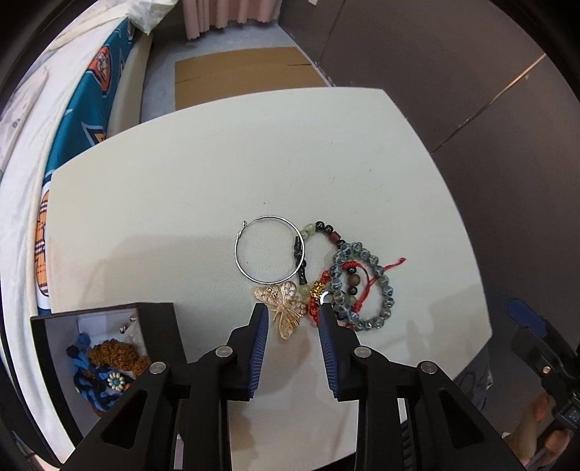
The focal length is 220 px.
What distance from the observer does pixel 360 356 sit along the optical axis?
7.3cm

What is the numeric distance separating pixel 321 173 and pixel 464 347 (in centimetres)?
24.0

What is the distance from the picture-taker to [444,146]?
1.557ft

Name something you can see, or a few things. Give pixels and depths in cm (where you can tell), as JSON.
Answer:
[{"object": "red cord bracelet", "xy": [393, 265]}, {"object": "silver hoop", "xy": [266, 254]}, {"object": "gold butterfly brooch", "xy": [285, 306], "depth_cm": 15.6}, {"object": "bed", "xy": [83, 105]}, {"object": "black box", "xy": [160, 326], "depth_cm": 10.5}, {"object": "blue-grey bead bracelet", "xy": [366, 286]}]

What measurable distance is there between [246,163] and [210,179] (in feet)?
0.109

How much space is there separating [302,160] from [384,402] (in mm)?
183

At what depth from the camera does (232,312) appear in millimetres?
149

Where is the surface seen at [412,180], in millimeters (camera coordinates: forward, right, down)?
(203, 128, -75)

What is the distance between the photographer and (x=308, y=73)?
826 millimetres

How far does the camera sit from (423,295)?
0.586 ft

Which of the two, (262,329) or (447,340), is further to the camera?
(447,340)

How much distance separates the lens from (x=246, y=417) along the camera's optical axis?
13.2cm

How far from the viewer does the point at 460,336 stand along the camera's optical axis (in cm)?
17.6

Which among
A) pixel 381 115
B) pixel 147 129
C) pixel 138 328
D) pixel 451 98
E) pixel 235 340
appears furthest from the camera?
pixel 451 98

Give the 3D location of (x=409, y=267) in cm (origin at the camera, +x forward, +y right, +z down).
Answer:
(18.2, 10.6, 1.4)

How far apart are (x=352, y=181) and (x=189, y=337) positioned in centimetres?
18.5

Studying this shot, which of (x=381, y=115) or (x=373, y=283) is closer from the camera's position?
(x=373, y=283)

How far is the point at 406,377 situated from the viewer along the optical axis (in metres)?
0.061
